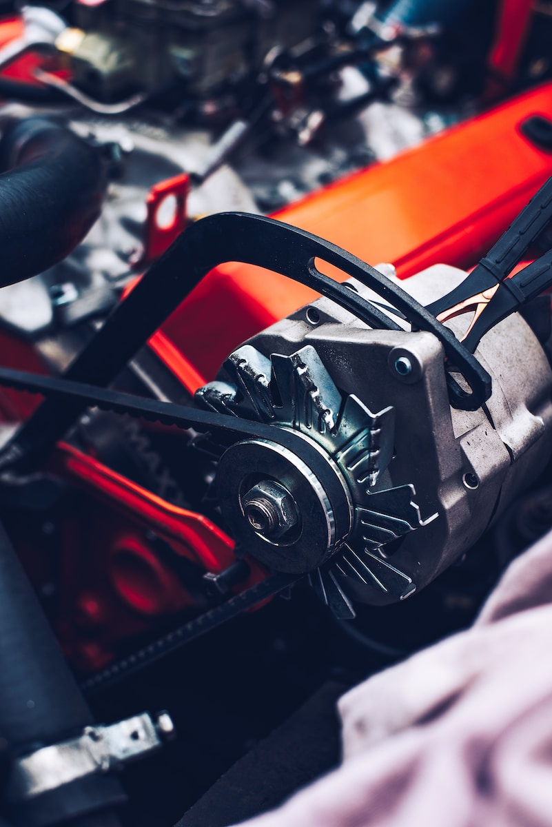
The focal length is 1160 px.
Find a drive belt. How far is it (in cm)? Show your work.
Pixel: (188, 632)
Edge pixels: (83, 690), (295, 575)
Span in pixels = √((295 - 83)² + (690 - 575)²) = 241 px
Physical span ≈ 12.3 cm
Distance = focal length × physical span / span in pixels = 1160 × 12.3 / 241 = 59.2 cm
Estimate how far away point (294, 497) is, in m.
0.51
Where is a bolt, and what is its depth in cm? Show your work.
Pixel: (270, 509)
Edge pixels: (253, 485), (286, 533)
Span in pixels = √((286 - 253)² + (533 - 485)²) = 58 px
Physical span ≈ 2.5 cm
Distance = focal length × physical span / span in pixels = 1160 × 2.5 / 58 = 50.0 cm
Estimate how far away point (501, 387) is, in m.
0.55
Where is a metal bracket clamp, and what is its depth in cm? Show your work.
Pixel: (87, 755)
Edge pixels: (7, 788), (172, 722)
Span in pixels = √((172 - 7)² + (788 - 722)²) = 178 px
Physical span ≈ 8.0 cm
Distance = focal length × physical span / span in pixels = 1160 × 8.0 / 178 = 52.1 cm
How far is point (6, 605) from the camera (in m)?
0.57
